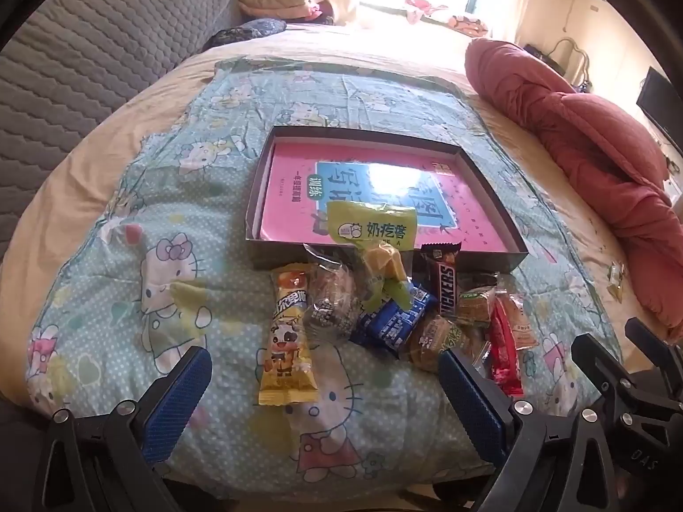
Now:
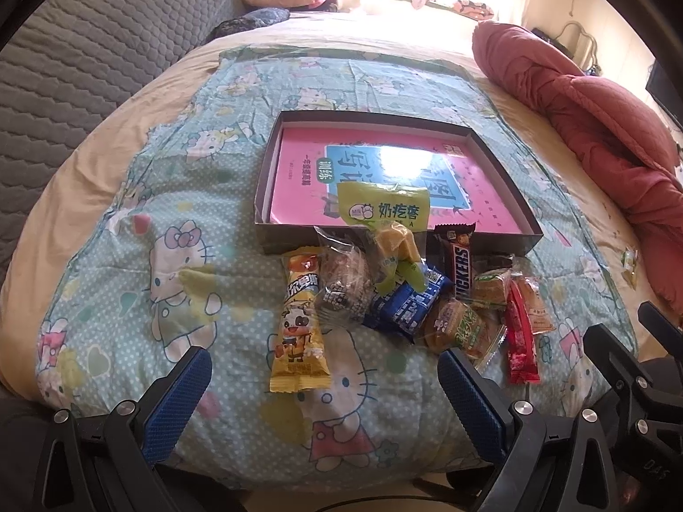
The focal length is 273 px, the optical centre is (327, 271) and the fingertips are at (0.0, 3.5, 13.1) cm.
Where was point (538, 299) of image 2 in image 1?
[522, 315]
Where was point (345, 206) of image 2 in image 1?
[334, 225]
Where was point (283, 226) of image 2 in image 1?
[273, 243]
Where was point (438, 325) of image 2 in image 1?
[423, 342]
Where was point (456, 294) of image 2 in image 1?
[441, 312]
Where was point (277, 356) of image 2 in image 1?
[266, 370]
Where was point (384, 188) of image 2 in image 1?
[373, 208]
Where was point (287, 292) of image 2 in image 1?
[276, 308]
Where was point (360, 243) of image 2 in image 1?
[348, 261]
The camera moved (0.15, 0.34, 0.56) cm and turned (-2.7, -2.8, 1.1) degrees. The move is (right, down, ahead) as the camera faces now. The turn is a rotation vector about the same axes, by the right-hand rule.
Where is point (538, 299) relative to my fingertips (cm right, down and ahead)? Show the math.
In image 1: (522, 315)
Lens distortion: too large to triangulate
Estimated depth ≈ 20.4 cm
Right of the camera ≈ 20.4 cm
Down from the camera ≈ 2.6 cm
Offset = (right, down, depth) − fingertips = (20.4, 2.6, 20.4) − (0.0, 3.5, 13.1) = (20.4, -0.9, 7.3) cm
Between the fingers? no
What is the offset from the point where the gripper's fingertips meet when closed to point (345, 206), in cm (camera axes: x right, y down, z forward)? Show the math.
In image 1: (334, 225)
Lens distortion: small
Without the rotation = (334, 225) rotated by (2.7, 2.8, -1.1) degrees = (346, 211)
Disparity in y = 211 − 206 = 5 px, too small to triangulate
Estimated depth ≈ 20.8 cm
Right of the camera ≈ 1.4 cm
Down from the camera ≈ -5.1 cm
Offset = (right, down, depth) − fingertips = (1.4, -5.1, 20.8) − (0.0, 3.5, 13.1) = (1.4, -8.6, 7.7) cm
Between the fingers? no
